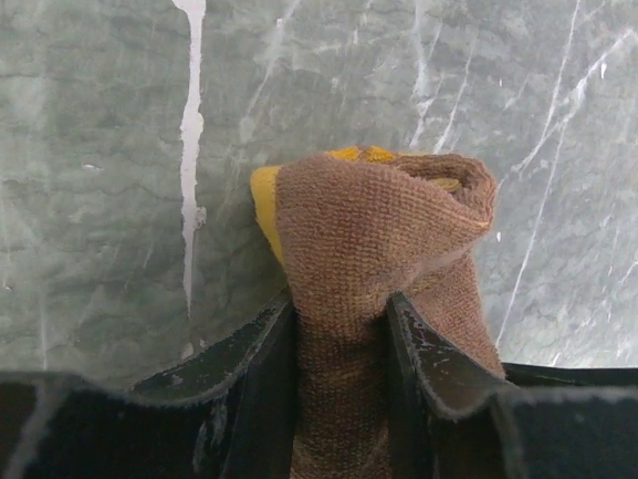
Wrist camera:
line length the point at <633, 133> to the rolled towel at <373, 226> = 11.9 inches
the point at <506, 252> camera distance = 9.6 inches
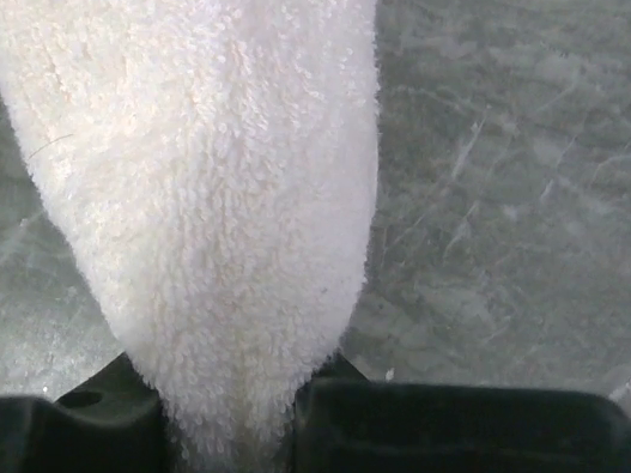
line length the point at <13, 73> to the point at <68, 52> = 0.5 inches
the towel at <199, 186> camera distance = 3.0 inches
